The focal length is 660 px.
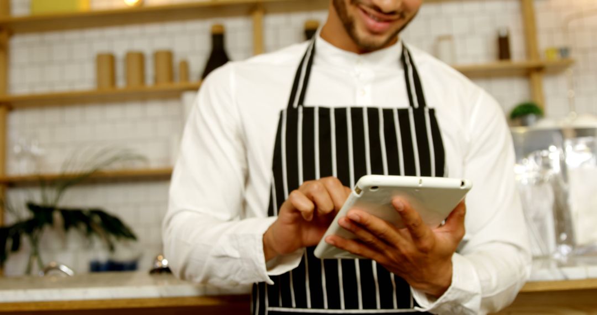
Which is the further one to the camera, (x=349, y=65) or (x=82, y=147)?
(x=82, y=147)

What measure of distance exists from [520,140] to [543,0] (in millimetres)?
2201

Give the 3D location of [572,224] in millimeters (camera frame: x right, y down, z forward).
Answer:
(730, 178, 1750)

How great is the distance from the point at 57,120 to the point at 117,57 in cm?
51

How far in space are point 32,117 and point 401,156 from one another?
123 inches

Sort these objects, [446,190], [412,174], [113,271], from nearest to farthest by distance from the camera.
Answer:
[446,190]
[412,174]
[113,271]

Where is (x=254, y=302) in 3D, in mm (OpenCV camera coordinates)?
(-90, 292, 1325)

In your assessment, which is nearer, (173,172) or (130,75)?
(173,172)

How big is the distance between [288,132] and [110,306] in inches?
22.3

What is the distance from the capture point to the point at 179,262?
122 centimetres

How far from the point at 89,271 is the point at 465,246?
9.09ft

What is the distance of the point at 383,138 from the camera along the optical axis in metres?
1.34

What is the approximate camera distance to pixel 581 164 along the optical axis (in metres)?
1.77

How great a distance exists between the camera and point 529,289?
1.43m

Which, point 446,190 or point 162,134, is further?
point 162,134

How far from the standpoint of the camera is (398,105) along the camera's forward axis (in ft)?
4.72

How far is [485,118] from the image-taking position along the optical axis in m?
1.40

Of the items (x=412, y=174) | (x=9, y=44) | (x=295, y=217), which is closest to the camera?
(x=295, y=217)

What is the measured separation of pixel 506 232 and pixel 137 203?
2783 millimetres

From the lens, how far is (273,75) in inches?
57.8

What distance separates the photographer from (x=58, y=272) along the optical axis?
2113 millimetres

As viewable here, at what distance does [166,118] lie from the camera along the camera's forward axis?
12.4 ft

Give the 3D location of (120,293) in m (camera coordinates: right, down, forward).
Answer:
(-0.40, 0.30, 1.47)
